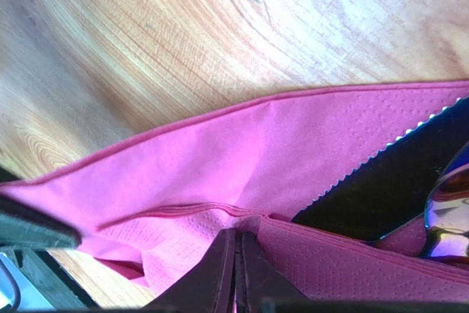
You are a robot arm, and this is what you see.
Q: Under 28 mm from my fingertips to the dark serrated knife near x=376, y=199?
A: no
